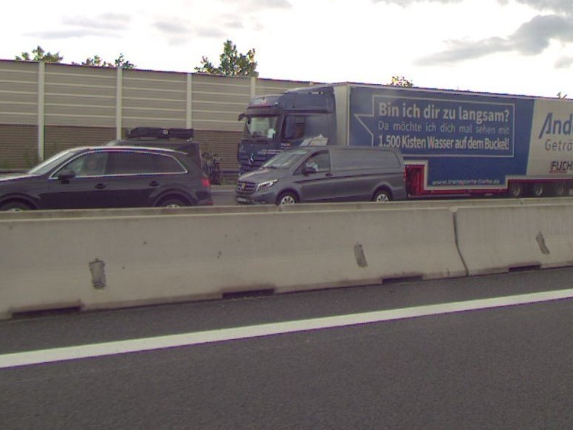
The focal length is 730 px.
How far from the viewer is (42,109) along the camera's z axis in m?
35.9

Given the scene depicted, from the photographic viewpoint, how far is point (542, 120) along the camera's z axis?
1176 inches

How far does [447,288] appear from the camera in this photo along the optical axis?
7882mm

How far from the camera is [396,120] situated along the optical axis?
84.9 feet

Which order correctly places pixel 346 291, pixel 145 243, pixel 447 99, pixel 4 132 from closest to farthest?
pixel 145 243 < pixel 346 291 < pixel 447 99 < pixel 4 132

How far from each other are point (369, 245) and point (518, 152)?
22579 mm

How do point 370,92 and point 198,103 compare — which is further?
point 198,103

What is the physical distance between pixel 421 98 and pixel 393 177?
239 inches

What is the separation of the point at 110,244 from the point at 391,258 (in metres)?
3.32

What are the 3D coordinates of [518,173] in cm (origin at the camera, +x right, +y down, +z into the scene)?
(923, -163, 2948)

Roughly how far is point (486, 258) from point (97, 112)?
31.2 metres

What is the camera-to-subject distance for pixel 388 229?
28.4 ft

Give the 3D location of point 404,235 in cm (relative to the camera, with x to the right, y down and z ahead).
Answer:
(139, 22, 872)

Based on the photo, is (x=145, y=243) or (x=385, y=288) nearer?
(x=145, y=243)

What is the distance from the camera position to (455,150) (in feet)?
90.1

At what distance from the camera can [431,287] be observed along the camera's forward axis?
8.00 m

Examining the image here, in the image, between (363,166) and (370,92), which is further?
(370,92)

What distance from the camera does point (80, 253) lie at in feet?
21.9

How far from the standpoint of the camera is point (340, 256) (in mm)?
8178

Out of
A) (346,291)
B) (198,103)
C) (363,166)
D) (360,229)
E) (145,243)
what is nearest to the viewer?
(145,243)

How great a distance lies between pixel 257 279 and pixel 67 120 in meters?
31.3

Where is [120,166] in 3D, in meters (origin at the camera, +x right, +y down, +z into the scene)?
(-3.24, -0.91, 14.19)

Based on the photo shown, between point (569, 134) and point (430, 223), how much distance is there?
79.6 feet
